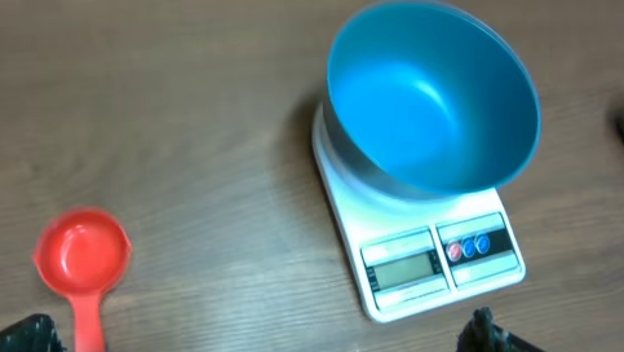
One statement says the white scale seen at (x=434, y=254) is right of the image centre; another says it is left. Which should be rejected, the second or the first?
a: the second
b: the first
a
If I flick the white scale seen at (x=434, y=254) sideways toward whichever left-or-right border of the image is closest, does it go left or right?
a: right
b: left
a
Relative to the scoop seen at (x=84, y=249), is a rightward gripper move in the camera view a move away from or toward it?
a: away from
b: toward
a
